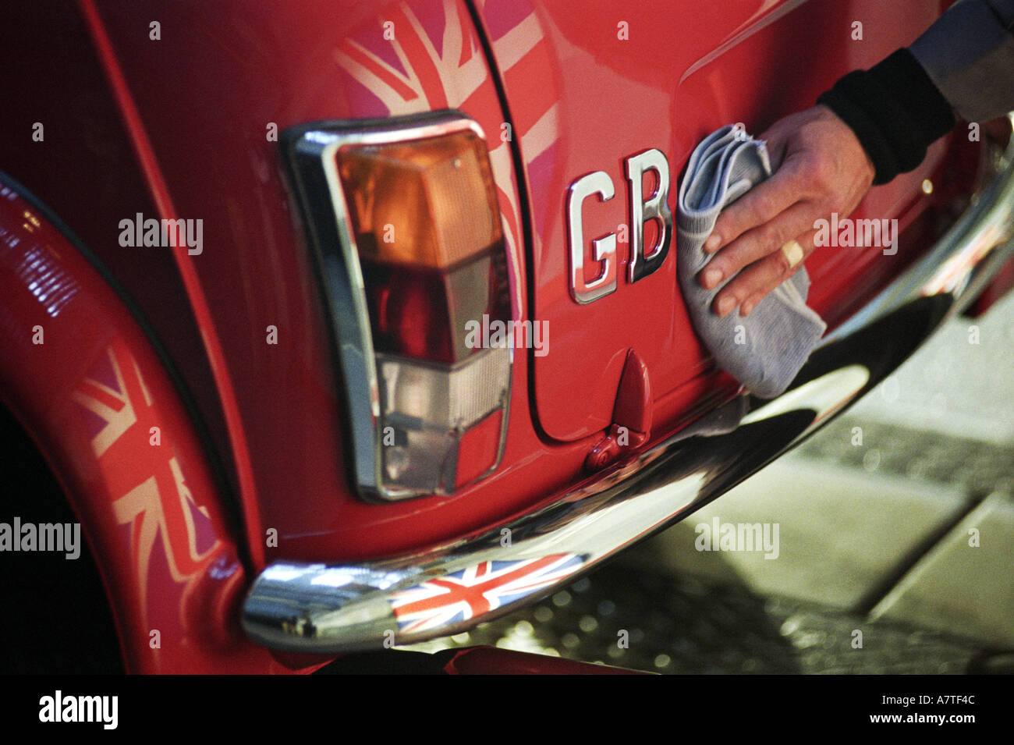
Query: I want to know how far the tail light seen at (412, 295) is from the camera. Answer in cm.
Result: 77.1 cm
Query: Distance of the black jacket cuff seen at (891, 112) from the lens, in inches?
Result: 40.2 in
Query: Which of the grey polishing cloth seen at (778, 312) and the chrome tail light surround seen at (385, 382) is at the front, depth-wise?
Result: The chrome tail light surround
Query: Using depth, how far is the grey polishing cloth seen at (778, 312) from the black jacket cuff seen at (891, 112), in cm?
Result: 17.7 cm
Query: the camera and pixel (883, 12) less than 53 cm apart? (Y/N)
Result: N
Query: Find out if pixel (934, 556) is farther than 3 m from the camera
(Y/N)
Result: N
